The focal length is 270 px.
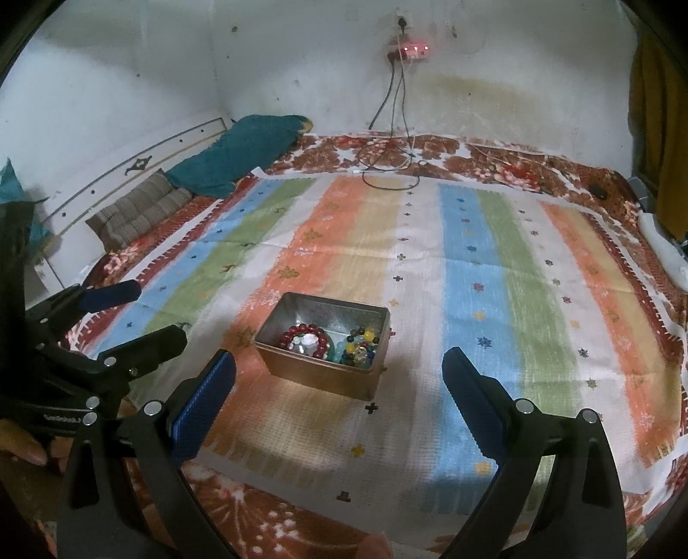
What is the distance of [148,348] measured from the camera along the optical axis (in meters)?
0.102

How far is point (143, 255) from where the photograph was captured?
1.859ft

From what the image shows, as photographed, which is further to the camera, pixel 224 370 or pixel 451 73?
pixel 451 73

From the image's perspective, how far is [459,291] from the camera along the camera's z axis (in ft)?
1.314

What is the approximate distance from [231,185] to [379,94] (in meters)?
0.705

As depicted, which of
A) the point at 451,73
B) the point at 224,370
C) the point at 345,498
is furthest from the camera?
the point at 451,73

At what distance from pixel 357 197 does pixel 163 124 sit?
37.61 inches

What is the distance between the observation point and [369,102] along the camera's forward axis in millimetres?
940

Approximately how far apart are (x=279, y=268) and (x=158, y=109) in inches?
40.91

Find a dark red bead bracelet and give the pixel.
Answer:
(305, 337)

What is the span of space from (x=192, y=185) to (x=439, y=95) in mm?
1024

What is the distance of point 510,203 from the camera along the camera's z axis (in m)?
0.629

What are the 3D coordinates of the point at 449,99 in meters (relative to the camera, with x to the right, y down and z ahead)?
(0.427, -0.730, 0.817)

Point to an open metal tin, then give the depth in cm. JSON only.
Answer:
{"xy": [320, 379], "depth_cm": 28.2}

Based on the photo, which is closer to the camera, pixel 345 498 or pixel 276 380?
pixel 345 498

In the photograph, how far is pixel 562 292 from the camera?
0.370 meters

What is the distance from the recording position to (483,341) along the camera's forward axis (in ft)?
1.063

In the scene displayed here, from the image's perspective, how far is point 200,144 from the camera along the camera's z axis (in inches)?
39.77

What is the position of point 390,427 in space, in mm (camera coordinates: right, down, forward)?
(51, 158, 252)

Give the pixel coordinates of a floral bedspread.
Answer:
[274,515]
